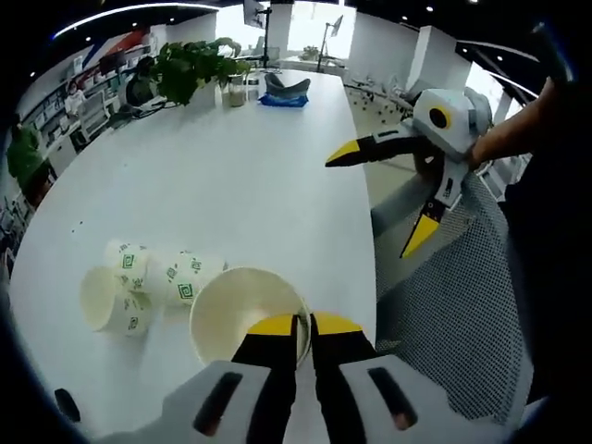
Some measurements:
Question: Is pixel (x=329, y=169) nearer to the point the photo was taken from than the upright paper cup near (x=242, y=314)?
Answer: no

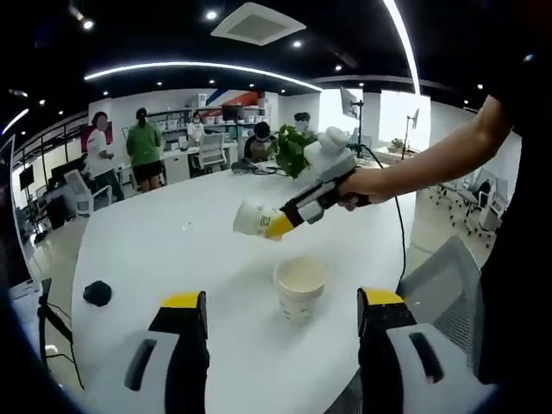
Question: Is the single paper cup near (x=254, y=219) nearer to the point the photo was taken from than the green plant near (x=293, y=148)?
Answer: yes

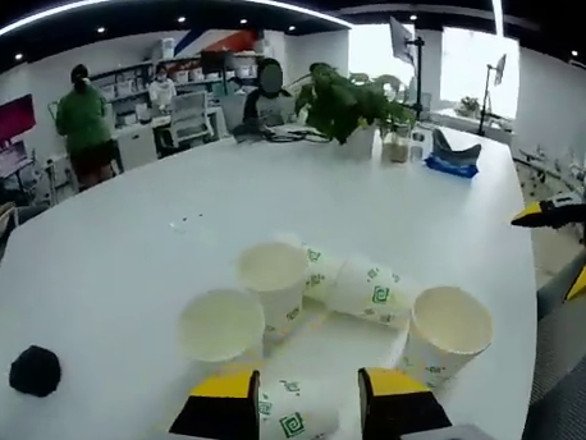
Question: Is the cups near (x=371, y=289) nearer to the point the photo was taken from than pixel (x=213, y=232)?
Answer: yes

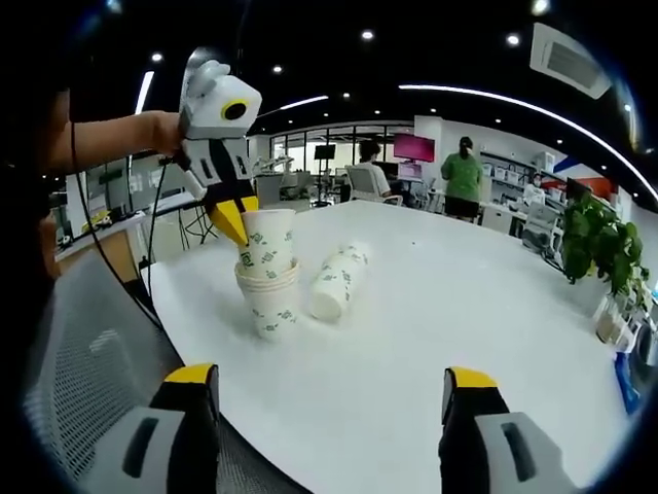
Question: Is pixel (x=225, y=390) nearer to the point the photo was taken from than the broad white oval table near (x=483, y=341)?
Answer: yes

